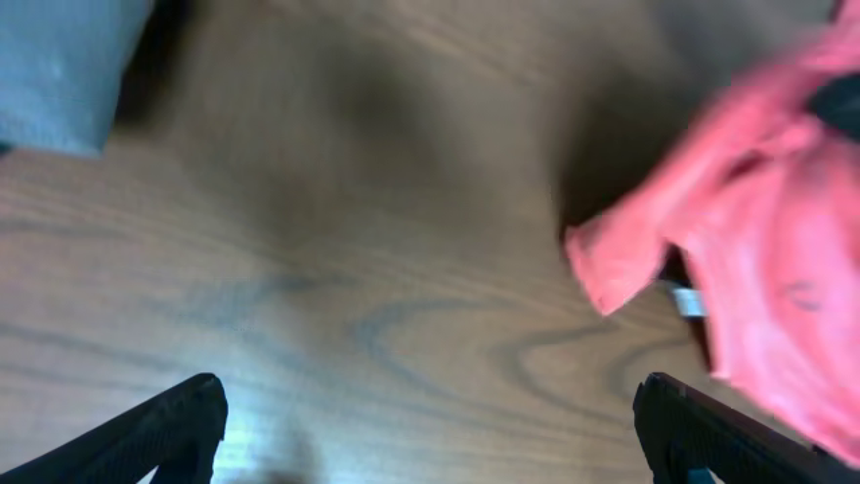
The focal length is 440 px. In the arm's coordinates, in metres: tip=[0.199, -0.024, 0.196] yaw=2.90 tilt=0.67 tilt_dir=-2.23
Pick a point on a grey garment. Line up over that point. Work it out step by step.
Grey garment: pixel (67, 38)
Where the gripper would land: (333, 336)
Offset right in the picture ≈ -0.130 m
Offset up in the picture ≈ 0.134 m
Picture right, in the arm's axes = (cos(yaw), sin(yaw)) = (cos(2.90), sin(2.90)) = (-0.971, 0.239)
Picture up, in the arm's axes = (-sin(yaw), cos(yaw)) = (-0.239, -0.971)
Move = offset right × picture right + offset up × picture up = -0.130 × (-0.971, 0.239) + 0.134 × (-0.239, -0.971) = (0.094, -0.161) m
New position = tip + move = (0.199, -0.024) + (0.094, -0.161) = (0.293, -0.185) m
Length of the move = √(0.094² + (-0.161)²) = 0.186 m
Lined up before the move (within 0.02 m)? 0.186 ≥ 0.02, so no
